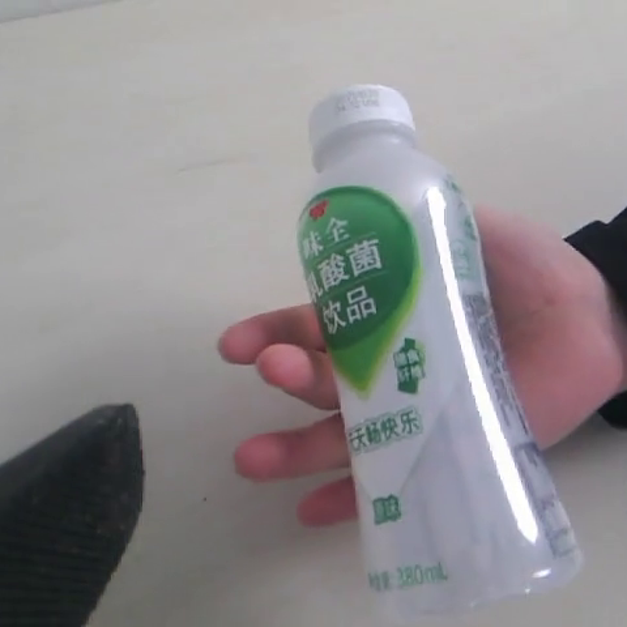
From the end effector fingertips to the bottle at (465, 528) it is 52 mm.
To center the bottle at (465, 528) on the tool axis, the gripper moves 16 mm to the right and 41 mm down.
